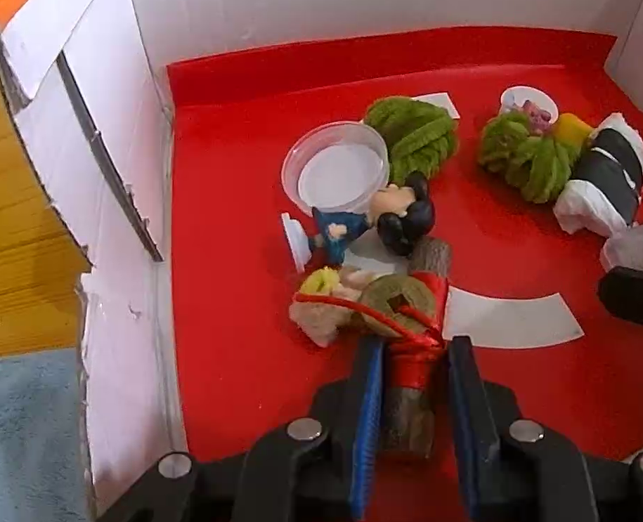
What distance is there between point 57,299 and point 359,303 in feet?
0.428

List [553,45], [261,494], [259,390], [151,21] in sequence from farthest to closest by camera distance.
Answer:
[553,45], [151,21], [259,390], [261,494]

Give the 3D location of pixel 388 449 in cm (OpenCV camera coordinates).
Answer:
(1.5, 4.8, 10.1)

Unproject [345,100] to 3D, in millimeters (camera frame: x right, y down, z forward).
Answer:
(10, -77, 199)

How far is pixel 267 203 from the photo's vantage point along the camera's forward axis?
0.554 feet

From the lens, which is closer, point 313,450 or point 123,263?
point 313,450

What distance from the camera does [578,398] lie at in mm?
115

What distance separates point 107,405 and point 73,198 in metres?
0.052

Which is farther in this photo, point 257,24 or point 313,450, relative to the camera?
point 257,24

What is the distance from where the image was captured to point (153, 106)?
0.569 ft

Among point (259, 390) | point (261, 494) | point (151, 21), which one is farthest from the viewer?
point (151, 21)

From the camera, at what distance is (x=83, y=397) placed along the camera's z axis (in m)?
0.084

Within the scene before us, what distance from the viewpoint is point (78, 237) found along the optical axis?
0.329 feet

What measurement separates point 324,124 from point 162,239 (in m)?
0.089

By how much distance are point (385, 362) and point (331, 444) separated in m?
0.040

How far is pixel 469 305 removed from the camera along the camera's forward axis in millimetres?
139

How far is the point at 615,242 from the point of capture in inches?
5.10

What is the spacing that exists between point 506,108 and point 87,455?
22.2cm

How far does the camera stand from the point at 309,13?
0.573 ft

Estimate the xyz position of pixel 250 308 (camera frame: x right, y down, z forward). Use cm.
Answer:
(-2.4, 1.6, 14.4)

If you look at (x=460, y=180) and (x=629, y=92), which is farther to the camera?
(x=629, y=92)

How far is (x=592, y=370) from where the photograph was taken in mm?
120
